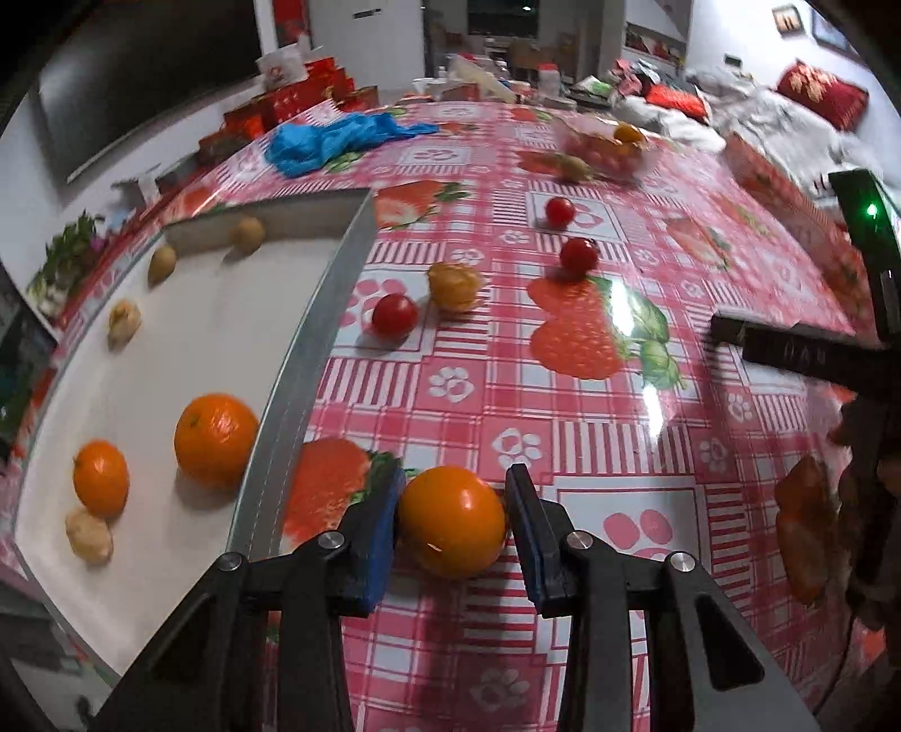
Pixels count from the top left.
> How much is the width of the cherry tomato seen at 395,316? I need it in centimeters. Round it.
2 cm.
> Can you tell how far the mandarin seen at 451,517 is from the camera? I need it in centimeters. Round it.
10 cm.
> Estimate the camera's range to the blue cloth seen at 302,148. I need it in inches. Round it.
13 in.
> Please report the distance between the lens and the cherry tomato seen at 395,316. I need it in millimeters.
155 mm.
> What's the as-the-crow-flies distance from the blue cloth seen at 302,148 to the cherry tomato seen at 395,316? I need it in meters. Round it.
0.34 m.
